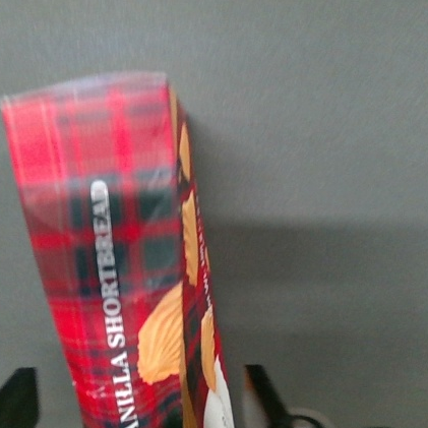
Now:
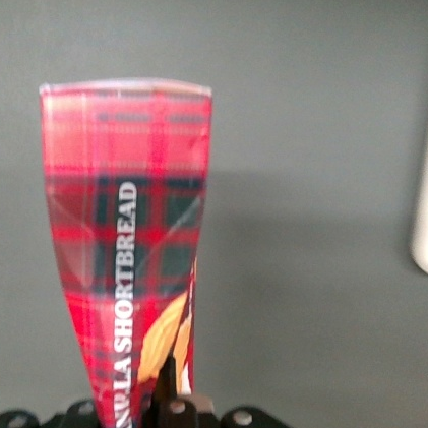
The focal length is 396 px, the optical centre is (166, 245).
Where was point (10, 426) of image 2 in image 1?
on the gripper
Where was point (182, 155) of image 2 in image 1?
moved
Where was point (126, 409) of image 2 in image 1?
moved
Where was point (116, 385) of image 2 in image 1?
moved
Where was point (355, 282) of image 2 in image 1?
out of view
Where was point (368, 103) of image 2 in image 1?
out of view
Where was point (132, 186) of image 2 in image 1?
moved
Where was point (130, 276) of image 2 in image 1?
moved
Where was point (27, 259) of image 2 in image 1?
out of view
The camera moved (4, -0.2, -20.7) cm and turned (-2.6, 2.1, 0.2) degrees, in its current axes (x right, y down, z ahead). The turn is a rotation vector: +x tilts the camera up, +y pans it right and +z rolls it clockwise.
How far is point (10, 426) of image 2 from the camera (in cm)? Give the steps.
In image 1: it moves with the camera, so can't triangulate
Depth by eye: about 10.6 cm
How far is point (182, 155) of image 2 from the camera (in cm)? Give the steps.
In image 1: it moved, so can't triangulate
Depth by eye: about 8.8 cm
